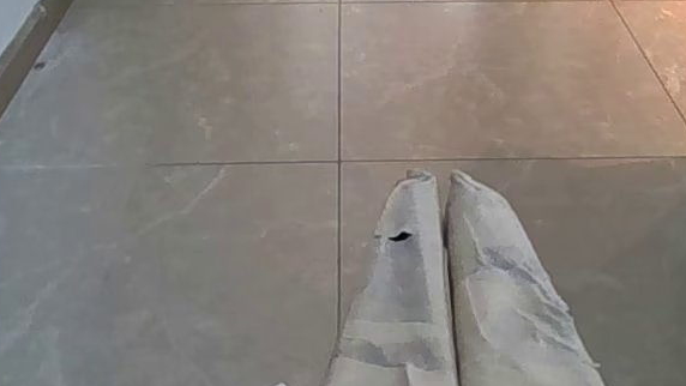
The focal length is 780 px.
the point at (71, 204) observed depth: 1.200 metres
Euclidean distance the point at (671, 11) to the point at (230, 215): 1.128 metres
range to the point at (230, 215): 1.176 metres
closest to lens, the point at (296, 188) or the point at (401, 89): the point at (296, 188)
